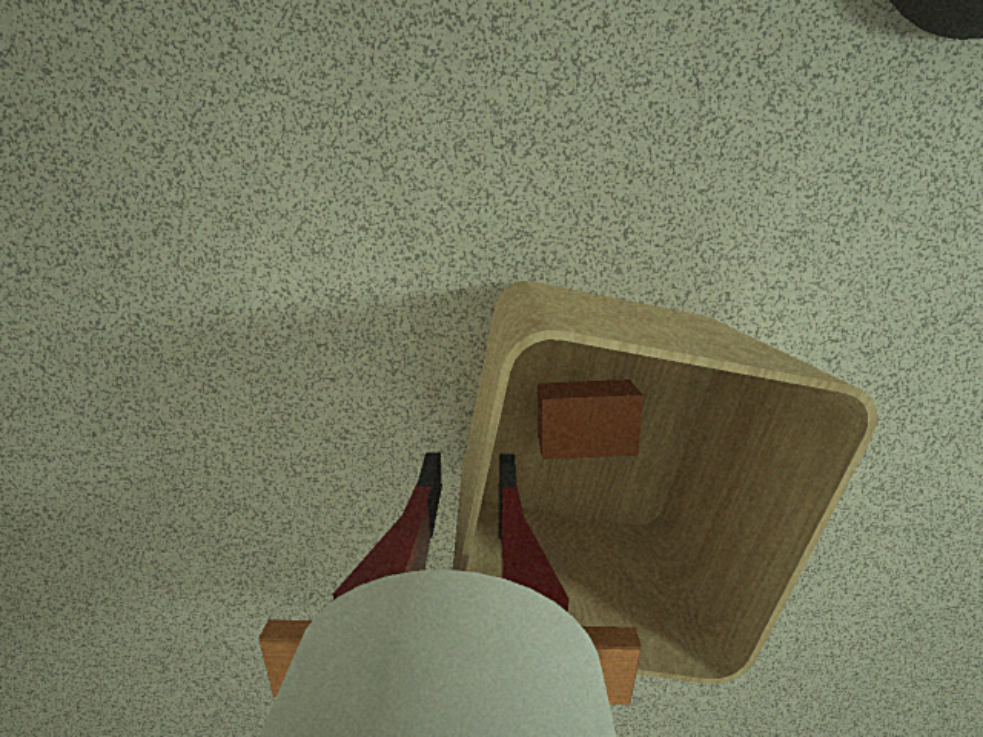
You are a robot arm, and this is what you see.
What vertical offset, in the gripper frame, lies between the block and the gripper's approach axis, in centimetres?
Answer: Up by 2.3 cm.
Find the gripper-frame vertical offset from the pointing axis to the bin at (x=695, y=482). Answer in centimetres.
Answer: Down by 0.7 cm.
How far should the hand move laterally to line up with the block, in centimetres?
Answer: Right by 4.8 cm.
